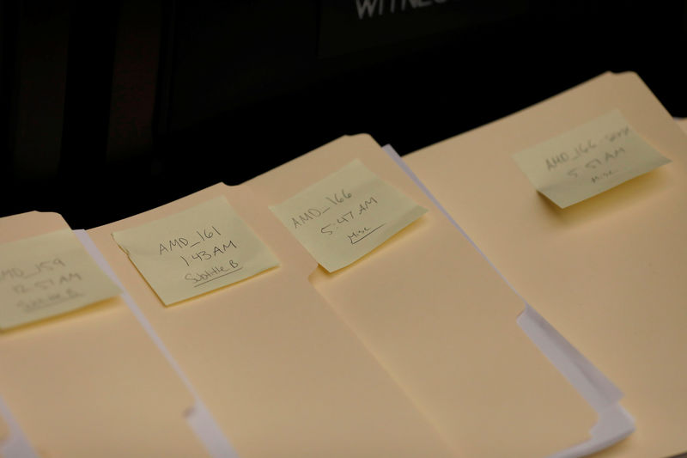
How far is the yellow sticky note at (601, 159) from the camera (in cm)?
118.8
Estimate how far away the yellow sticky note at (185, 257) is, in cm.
108.6
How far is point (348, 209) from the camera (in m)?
1.123
